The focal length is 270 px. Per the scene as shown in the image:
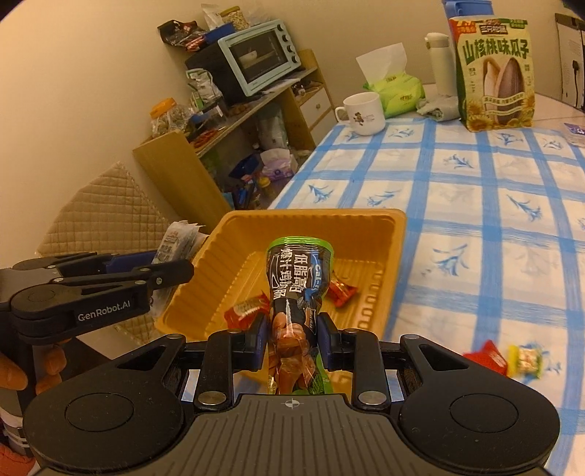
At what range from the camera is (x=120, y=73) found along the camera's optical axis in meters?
0.769

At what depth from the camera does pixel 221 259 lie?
39.4 centimetres

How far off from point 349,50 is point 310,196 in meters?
1.049

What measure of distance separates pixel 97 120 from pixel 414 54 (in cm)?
134.4

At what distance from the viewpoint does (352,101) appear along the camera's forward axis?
1.787ft

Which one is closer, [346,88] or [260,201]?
[260,201]

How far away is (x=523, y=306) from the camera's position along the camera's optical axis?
0.694 feet

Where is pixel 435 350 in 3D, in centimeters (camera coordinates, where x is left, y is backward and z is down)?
(-4.6, -7.6, 3.1)

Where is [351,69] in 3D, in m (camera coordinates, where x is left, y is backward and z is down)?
(-0.292, -1.101, -0.904)

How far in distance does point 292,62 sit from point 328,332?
140.3cm

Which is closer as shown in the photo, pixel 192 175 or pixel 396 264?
pixel 396 264

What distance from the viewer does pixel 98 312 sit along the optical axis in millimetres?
113

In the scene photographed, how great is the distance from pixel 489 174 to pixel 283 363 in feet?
1.424

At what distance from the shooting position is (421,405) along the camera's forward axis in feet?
0.167

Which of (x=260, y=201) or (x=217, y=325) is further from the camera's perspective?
(x=260, y=201)

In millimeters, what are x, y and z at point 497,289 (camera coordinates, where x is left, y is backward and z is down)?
(-227, -239, 40)

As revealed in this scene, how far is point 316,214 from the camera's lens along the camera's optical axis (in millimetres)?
333

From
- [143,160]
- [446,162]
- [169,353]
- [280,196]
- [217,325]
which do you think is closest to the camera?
[169,353]

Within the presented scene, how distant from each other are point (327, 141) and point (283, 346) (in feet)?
1.908

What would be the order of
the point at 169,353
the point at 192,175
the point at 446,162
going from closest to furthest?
1. the point at 169,353
2. the point at 446,162
3. the point at 192,175

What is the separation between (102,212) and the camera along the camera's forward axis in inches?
28.73

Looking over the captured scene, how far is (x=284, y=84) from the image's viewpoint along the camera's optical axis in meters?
1.028

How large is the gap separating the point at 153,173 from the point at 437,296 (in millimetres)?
1067
